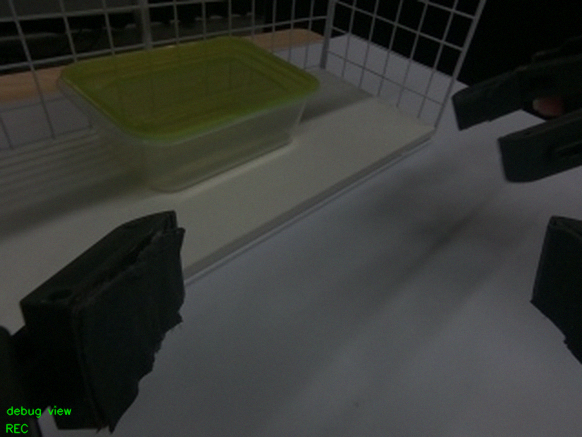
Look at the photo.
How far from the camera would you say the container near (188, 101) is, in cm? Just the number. 32.9
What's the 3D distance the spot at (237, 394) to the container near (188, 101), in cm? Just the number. 23.6
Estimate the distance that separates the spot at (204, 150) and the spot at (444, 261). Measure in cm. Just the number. 17.6
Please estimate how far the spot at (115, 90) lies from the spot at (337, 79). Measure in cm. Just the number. 23.3
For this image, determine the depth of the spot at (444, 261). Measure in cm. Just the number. 26.4
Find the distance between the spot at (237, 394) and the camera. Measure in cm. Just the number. 18.6
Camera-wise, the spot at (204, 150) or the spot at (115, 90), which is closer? spot at (204, 150)
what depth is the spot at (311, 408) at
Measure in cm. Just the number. 18.4
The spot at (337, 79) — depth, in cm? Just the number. 43.4
